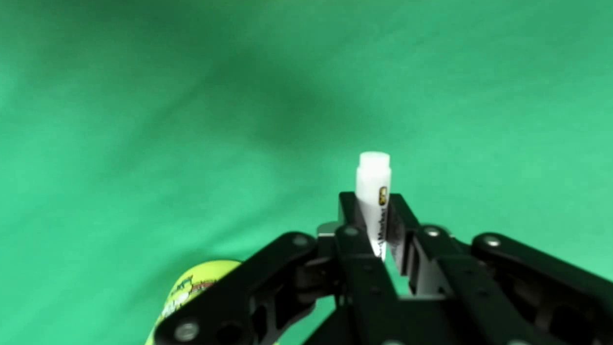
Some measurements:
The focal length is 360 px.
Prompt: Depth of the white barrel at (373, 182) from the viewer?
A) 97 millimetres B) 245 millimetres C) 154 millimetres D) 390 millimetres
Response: C

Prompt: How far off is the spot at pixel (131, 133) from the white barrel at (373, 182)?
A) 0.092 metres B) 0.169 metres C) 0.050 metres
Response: B

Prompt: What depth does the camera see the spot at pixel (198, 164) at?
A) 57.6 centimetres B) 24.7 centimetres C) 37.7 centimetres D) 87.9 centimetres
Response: B

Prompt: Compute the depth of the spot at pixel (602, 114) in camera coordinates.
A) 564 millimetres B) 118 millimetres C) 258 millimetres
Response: C

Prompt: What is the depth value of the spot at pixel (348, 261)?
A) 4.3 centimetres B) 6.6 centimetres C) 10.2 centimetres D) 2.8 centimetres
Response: C

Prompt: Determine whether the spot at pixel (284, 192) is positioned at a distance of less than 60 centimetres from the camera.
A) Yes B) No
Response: A

